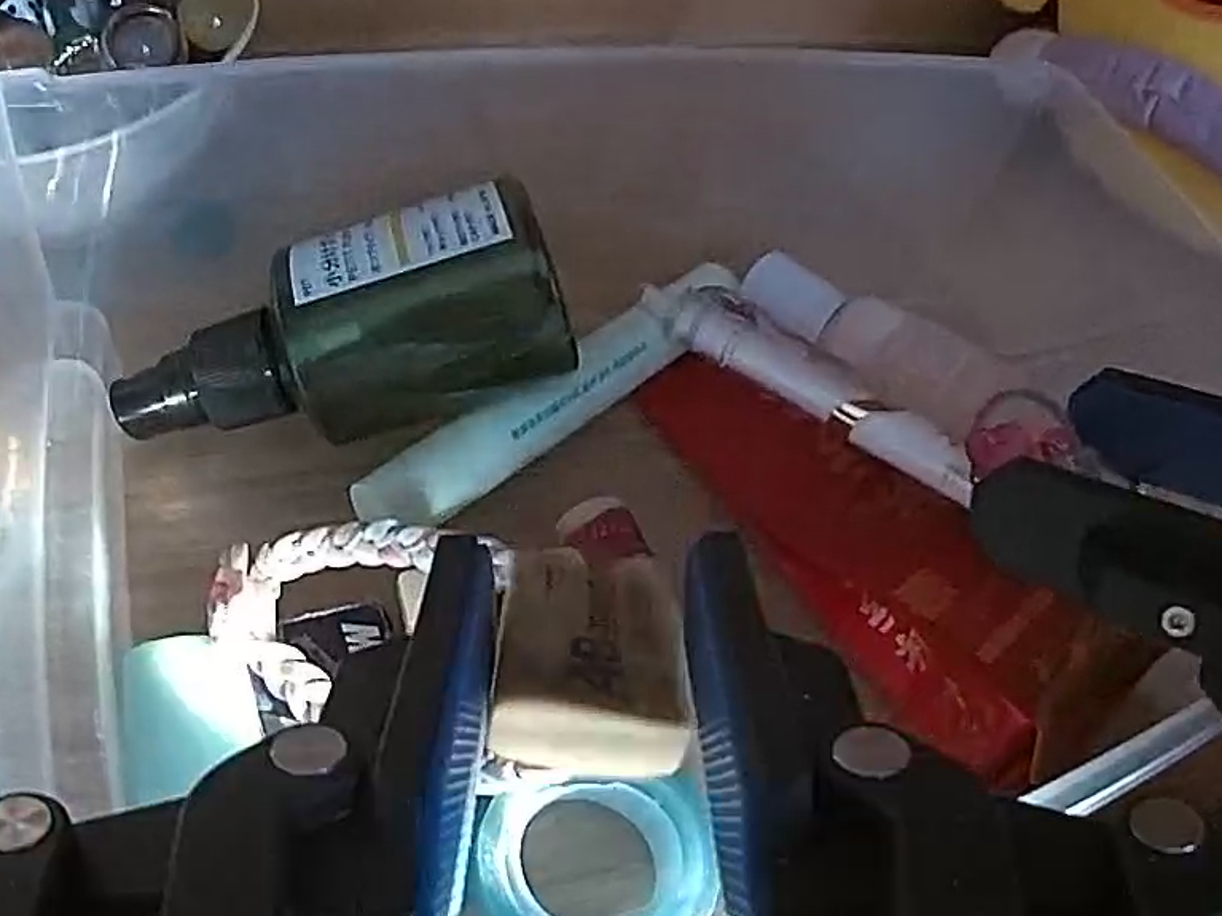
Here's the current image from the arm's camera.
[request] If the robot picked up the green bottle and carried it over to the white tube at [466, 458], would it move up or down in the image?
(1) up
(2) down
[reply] 2
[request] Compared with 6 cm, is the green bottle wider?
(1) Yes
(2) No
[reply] 2
